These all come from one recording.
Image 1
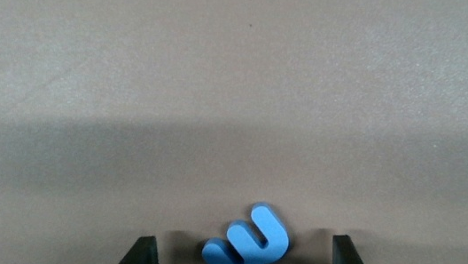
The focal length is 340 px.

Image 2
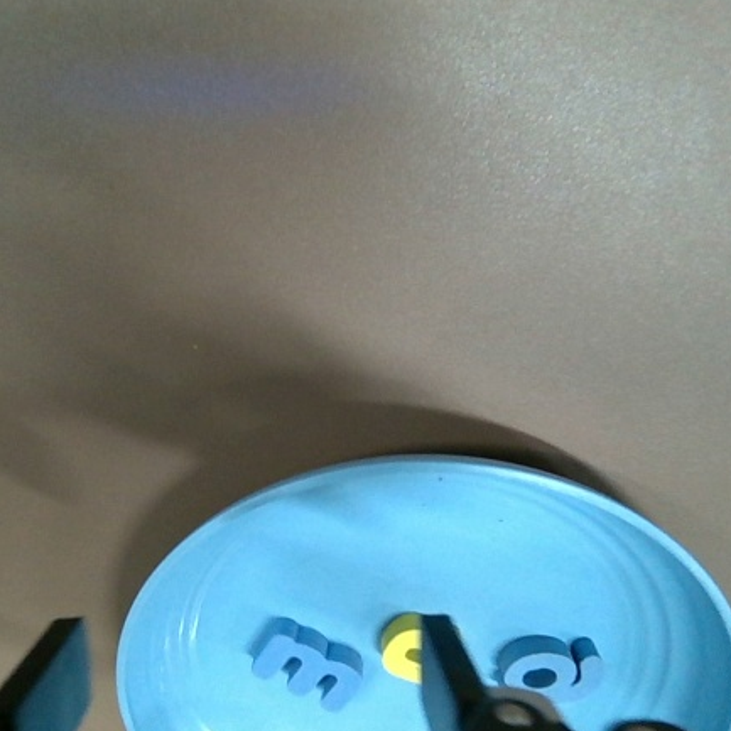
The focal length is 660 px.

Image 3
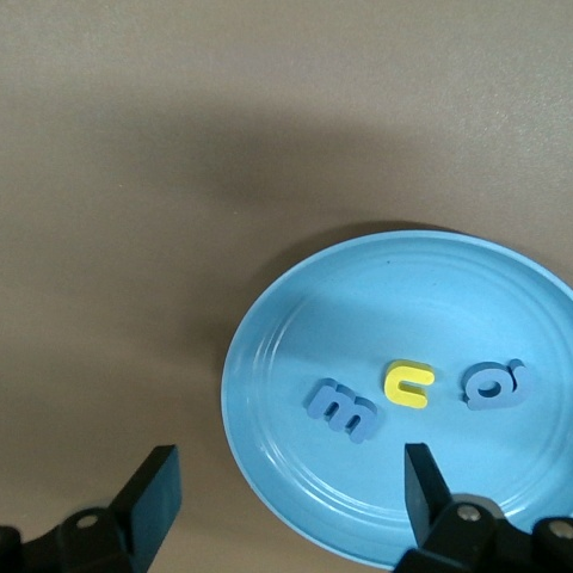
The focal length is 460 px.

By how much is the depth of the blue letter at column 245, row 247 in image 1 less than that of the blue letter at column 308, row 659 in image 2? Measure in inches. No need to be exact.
3 inches

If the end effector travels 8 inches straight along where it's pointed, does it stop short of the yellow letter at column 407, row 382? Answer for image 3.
nope

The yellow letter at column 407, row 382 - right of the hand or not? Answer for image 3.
yep

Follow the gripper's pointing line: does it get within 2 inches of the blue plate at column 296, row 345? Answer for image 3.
yep

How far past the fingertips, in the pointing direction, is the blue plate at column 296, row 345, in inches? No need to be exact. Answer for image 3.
about 3 inches

